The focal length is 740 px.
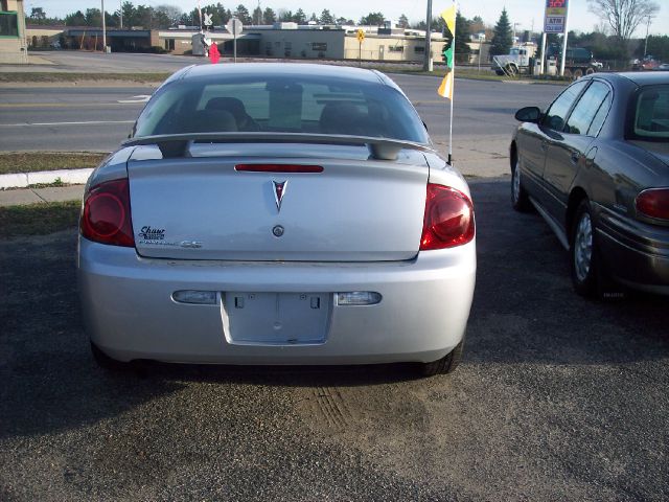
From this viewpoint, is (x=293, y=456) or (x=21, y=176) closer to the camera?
(x=293, y=456)

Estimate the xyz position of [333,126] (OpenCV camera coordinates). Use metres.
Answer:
(0.00, -0.71, 4.22)

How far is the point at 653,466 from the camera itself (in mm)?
3205

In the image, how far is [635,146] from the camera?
4.91 metres

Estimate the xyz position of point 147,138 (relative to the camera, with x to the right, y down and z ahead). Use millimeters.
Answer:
(-961, -579, 3826)

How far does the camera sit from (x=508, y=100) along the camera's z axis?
28.0 meters

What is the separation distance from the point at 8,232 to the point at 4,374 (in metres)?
3.16

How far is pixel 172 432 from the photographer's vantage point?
11.3ft

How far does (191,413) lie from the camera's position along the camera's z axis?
3.62 meters

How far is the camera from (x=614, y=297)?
16.6ft

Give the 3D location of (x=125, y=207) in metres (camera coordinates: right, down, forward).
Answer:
(-0.91, -0.19, 3.25)

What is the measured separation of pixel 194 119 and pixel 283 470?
2.05m

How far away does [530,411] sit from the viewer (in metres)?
3.71

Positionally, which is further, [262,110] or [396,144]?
[262,110]

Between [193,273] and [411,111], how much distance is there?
198cm

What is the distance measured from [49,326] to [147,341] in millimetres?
1682

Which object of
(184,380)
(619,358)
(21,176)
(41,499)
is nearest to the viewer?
(41,499)

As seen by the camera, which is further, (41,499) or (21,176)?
(21,176)

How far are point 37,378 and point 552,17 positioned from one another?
5094 centimetres

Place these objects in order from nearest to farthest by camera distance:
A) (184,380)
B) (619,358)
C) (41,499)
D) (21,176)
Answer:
(41,499)
(184,380)
(619,358)
(21,176)

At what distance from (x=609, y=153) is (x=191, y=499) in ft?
11.8

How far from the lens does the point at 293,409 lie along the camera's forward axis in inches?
145

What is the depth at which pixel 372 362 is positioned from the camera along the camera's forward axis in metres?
3.34
